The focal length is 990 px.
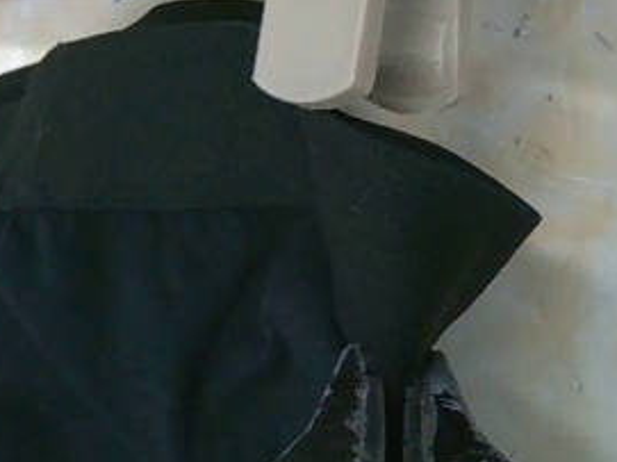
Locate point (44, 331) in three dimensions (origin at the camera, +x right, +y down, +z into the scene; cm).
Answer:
(-6.5, 2.5, 25.2)

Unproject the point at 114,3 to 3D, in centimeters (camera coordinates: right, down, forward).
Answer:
(-5.1, -6.1, 27.3)

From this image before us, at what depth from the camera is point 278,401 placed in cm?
22.4

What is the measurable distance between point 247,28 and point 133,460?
10.8 cm

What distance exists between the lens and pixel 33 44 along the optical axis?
0.960 ft

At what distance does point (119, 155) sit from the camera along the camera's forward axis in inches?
9.84

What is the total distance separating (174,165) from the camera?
242 mm

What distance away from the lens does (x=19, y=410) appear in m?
0.259

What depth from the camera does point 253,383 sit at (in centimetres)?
22.8

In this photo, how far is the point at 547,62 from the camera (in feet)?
0.641

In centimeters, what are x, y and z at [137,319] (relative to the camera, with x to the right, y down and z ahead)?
(-4.1, 2.2, 24.2)

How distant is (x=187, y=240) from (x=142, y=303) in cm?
2.0

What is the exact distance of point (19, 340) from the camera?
0.264 meters

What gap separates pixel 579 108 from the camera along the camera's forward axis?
7.52 inches

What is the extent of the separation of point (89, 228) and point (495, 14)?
114mm
